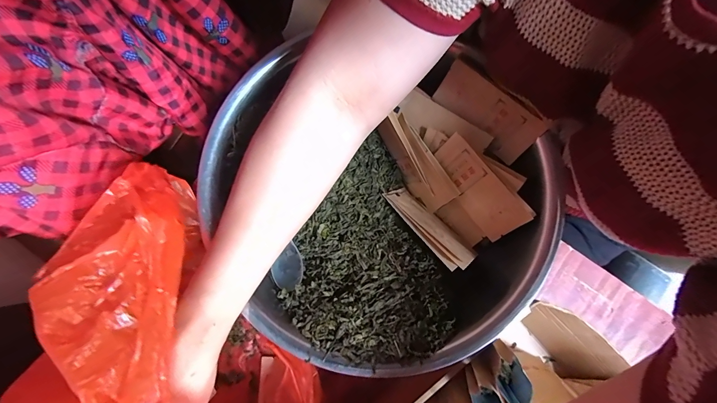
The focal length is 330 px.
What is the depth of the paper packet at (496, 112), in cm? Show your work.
Endpoints: (442, 80), (530, 145)
Actual span ≈ 11.1 cm
Span in pixels = √((530 − 442)² + (145 − 80)²) = 109 px
Distance = focal length × actual span / span in pixels = 330 × 11.1 / 109 = 33.6 cm
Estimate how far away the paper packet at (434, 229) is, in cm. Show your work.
Endpoints: (392, 191), (467, 266)
Actual span ≈ 11.9 cm
Span in pixels = √((467 − 392)² + (266 − 191)²) = 106 px
Distance = focal length × actual span / span in pixels = 330 × 11.9 / 106 = 37.0 cm
